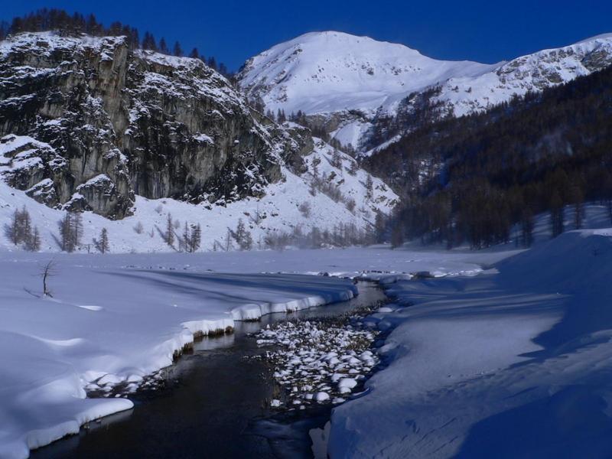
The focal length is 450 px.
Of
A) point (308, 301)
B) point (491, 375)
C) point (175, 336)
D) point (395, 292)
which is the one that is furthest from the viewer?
point (395, 292)

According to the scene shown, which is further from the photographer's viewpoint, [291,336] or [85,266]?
[85,266]

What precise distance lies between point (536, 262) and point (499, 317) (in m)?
24.4

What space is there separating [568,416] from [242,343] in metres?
16.5

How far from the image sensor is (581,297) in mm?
21000

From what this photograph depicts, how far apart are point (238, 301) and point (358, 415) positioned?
69.0ft

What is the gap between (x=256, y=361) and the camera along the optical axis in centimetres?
1850

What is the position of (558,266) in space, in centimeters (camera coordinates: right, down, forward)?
(1881, 277, 3369)

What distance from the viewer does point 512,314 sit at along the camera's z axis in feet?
68.1

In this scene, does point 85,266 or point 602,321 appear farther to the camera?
point 85,266

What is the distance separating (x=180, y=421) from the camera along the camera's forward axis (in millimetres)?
12531

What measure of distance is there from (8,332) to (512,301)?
24087mm

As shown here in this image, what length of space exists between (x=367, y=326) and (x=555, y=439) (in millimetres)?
18080

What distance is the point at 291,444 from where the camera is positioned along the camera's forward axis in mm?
11109

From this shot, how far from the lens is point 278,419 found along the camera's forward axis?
41.2 ft

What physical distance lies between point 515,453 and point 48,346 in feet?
49.6

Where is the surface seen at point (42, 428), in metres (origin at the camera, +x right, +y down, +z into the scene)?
(-6.21, 4.68, 10.63)

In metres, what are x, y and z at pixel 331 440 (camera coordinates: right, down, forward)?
(0.59, 4.83, 10.34)

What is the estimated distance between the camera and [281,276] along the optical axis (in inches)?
2080

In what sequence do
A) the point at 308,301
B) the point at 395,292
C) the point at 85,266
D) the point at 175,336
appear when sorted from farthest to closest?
1. the point at 85,266
2. the point at 395,292
3. the point at 308,301
4. the point at 175,336

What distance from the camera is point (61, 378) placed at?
42.4ft

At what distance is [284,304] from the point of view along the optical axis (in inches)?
1264
